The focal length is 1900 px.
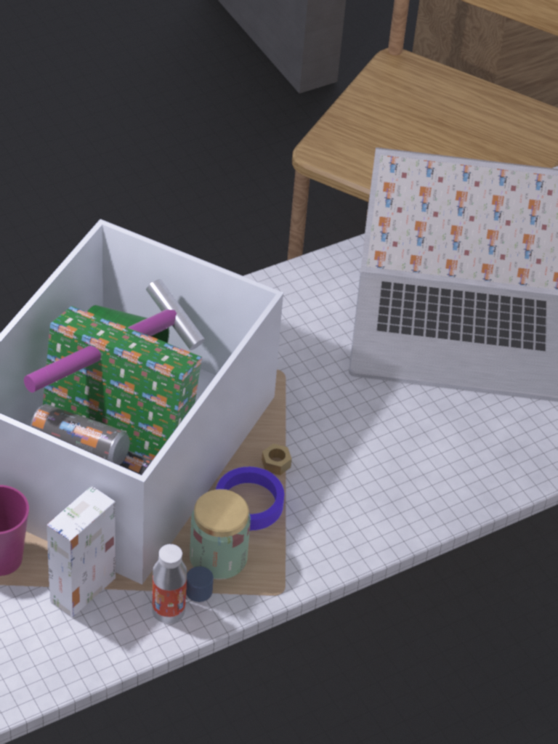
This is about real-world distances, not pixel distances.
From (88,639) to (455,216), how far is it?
3.023 feet

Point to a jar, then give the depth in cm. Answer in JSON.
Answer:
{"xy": [220, 533], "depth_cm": 253.5}

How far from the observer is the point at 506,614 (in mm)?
3392

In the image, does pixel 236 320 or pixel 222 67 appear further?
pixel 222 67

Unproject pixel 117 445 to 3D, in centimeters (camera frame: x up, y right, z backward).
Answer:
(-10.1, -22.1, -259.0)

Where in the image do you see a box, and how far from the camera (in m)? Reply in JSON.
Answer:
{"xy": [81, 551], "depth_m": 2.472}

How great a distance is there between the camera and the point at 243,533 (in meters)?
2.554

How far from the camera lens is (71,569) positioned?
247.4cm

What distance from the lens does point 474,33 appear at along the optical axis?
12.934ft

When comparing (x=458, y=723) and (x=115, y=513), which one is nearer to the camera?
(x=115, y=513)

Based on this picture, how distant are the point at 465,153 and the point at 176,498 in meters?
1.216

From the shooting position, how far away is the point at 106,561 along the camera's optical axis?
2551 mm

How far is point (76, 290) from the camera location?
2768 mm

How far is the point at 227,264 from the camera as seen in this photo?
3961mm

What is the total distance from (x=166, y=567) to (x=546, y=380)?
73.3 cm

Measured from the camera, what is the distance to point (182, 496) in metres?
2.615

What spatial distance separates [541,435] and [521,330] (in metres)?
0.207

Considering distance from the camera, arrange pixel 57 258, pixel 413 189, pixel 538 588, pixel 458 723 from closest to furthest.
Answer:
1. pixel 413 189
2. pixel 458 723
3. pixel 538 588
4. pixel 57 258

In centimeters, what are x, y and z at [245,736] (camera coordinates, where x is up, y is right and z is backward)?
(-61.2, -5.6, -318.7)
